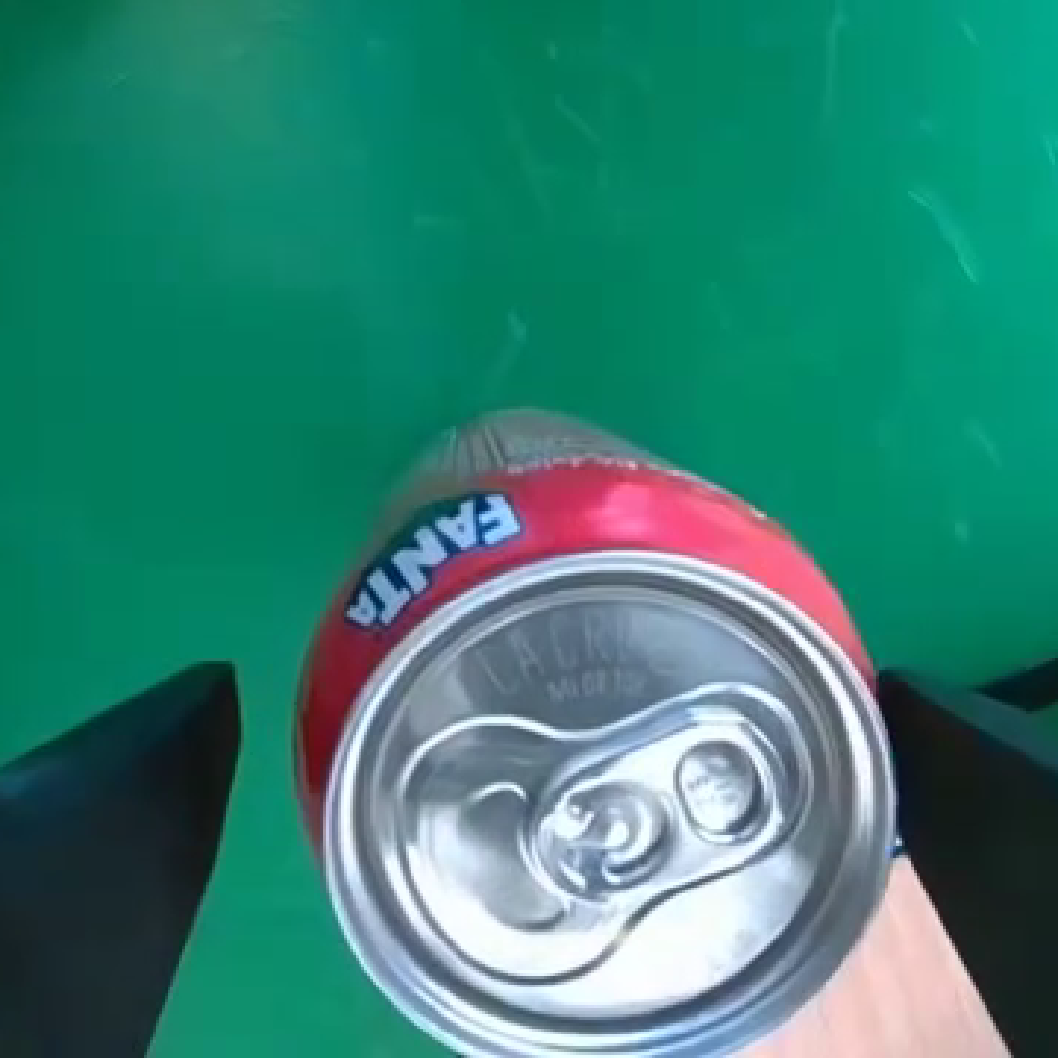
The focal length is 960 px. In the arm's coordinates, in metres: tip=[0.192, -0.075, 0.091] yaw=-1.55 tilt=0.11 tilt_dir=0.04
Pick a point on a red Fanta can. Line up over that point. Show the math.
Red Fanta can: pixel (595, 780)
Where the gripper would land: (557, 703)
Gap right in the picture ≈ 0.002 m
Gap up in the picture ≈ 0.001 m
Picture right, in the arm's axes = (cos(yaw), sin(yaw)) = (cos(-1.55), sin(-1.55)) = (0.021, -1.000)
Picture up, in the arm's axes = (-sin(yaw), cos(yaw)) = (1.000, 0.021)
Move = gap right × picture right + gap up × picture up = 0.002 × (0.021, -1.000) + 0.001 × (1.000, 0.021) = (0.001, -0.002) m
New position = tip + move = (0.192, -0.075) + (0.001, -0.002) = (0.193, -0.077) m
Distance to move = √(0.001² + (-0.002)²) = 0.002 m
Lined up already (within 0.02 m)? 0.002 < 0.02, so yes
